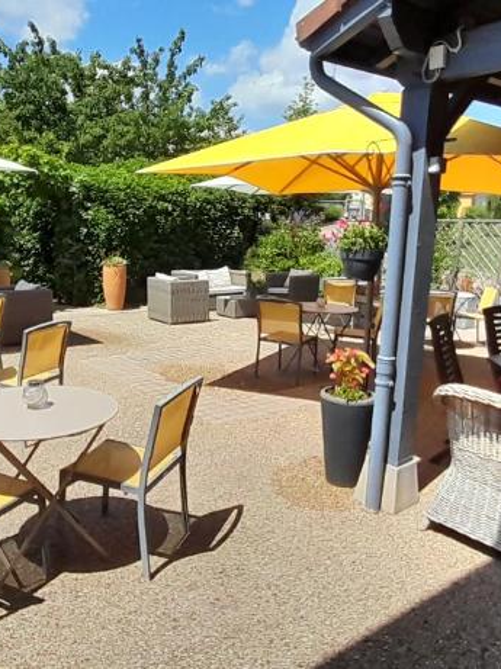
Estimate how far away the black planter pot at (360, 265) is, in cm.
467.6
